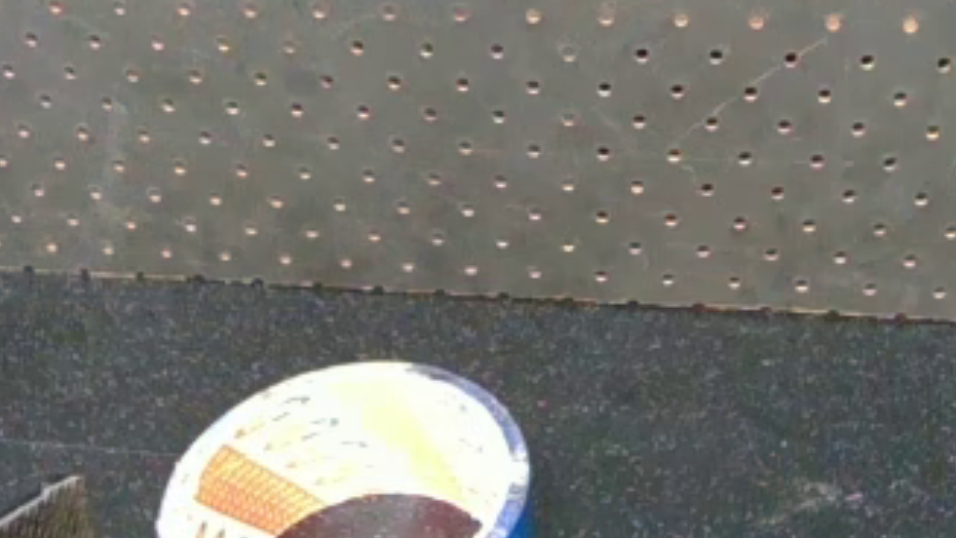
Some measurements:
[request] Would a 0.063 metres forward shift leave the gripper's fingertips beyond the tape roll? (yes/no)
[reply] No
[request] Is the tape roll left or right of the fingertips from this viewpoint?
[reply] Left
